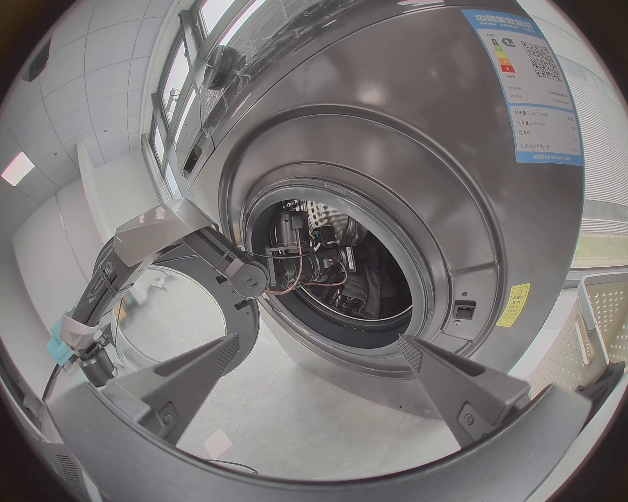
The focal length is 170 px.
**how far away is the point at [310, 293] from the camera in this shot**
Estimated at 0.419 m.

**In three-dimensional space, how far apart are the point at [248, 149] and the point at [202, 128]?**
Best guess: 0.102 m.

**From this vantage point, how far off is the point at [191, 240]?**
Around 0.207 m.

**From this vantage point, how far off is the point at [291, 295]?**
It's roughly 0.397 m from the lens.

**Which has the lower depth value, the point at [437, 182] or the point at [202, 128]?**
Pretty sure it's the point at [437, 182].

**what is distance of the point at [248, 149] to the camera**
I'd say 0.184 m.

